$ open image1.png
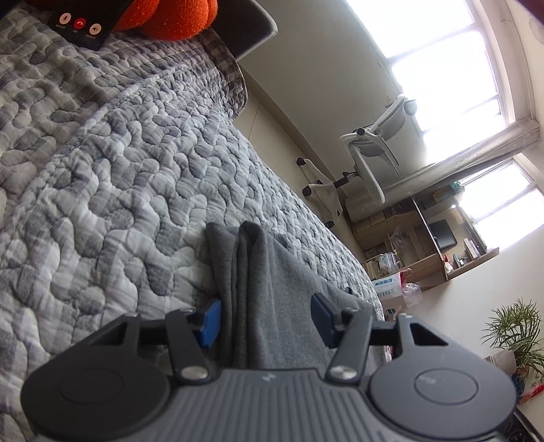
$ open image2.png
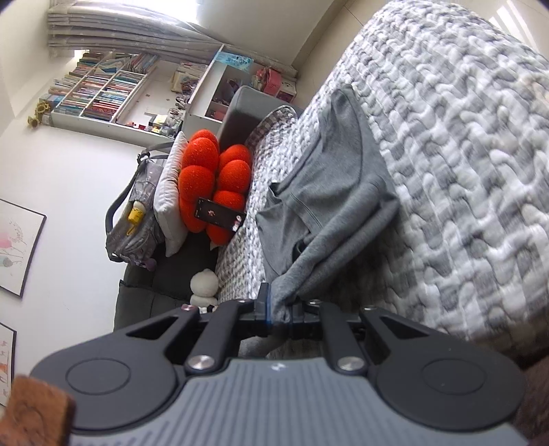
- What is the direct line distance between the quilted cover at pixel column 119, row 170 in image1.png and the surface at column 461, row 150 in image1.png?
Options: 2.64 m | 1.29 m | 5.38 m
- 2.64 m
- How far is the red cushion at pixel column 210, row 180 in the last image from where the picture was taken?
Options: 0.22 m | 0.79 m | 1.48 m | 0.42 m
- 0.79 m
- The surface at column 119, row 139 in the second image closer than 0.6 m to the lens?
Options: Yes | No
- No
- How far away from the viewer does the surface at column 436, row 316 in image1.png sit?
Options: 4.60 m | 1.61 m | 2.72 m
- 1.61 m
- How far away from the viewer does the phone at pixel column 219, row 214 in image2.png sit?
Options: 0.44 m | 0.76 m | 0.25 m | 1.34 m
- 0.76 m
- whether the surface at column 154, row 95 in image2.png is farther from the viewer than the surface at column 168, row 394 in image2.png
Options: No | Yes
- Yes
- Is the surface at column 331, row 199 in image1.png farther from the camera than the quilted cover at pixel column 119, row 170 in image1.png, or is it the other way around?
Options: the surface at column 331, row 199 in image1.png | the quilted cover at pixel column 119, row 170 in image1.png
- the surface at column 331, row 199 in image1.png
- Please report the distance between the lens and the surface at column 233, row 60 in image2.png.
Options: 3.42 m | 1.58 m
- 1.58 m
